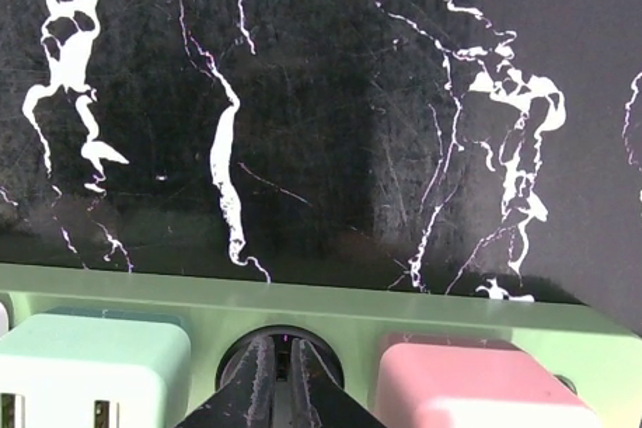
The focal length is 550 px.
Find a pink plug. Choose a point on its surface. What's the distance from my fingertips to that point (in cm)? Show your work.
Where the fingertips would meet: at (280, 352), depth: about 14.9 cm
Pink plug: at (485, 388), depth: about 11.8 cm
Forward = object depth - fingertip depth = 11.8 - 14.9 = -3.1 cm
Right of the fingertips: about 4.4 cm
Down from the fingertips: about 0.4 cm
Total distance = sqrt(forward^2 + right^2 + down^2) = sqrt((-3.1)^2 + 4.4^2 + 0.4^2) = 5.4 cm
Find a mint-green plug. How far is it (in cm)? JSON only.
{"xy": [72, 375], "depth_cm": 10.4}
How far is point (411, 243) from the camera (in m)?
0.177
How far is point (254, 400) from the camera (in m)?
0.103
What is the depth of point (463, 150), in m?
0.168
